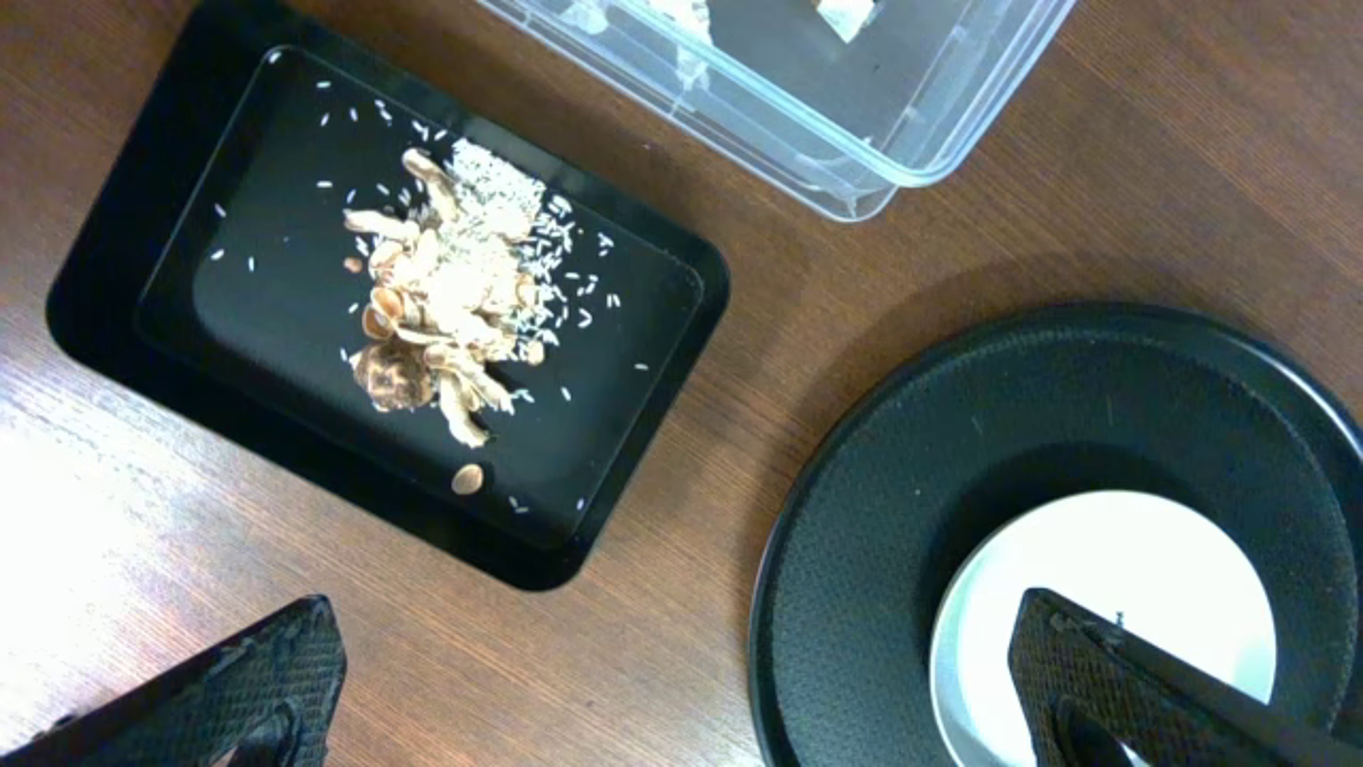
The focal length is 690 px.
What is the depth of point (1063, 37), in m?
0.364
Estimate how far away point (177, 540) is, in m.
0.363
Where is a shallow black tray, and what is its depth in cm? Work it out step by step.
Position in the image: (216, 333)
Edges: (124, 154), (655, 429)
Apparent size = sqrt((655 - 124)**2 + (429 - 154)**2) = 598 px
Real size ~ 27.9 cm
Depth = focal length * real size / apparent size = 690 * 27.9 / 598 = 32.2 cm
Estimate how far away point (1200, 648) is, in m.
0.387
